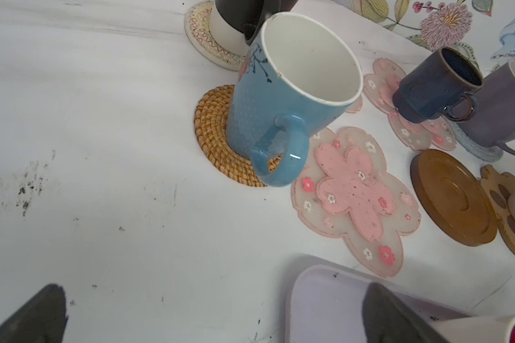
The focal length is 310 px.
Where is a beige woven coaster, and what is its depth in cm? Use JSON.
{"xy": [211, 111], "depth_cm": 29.7}
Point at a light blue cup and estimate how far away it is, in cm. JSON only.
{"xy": [281, 111], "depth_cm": 20.7}
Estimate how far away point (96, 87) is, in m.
0.270
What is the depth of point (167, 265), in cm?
21.6
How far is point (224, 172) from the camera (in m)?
0.270
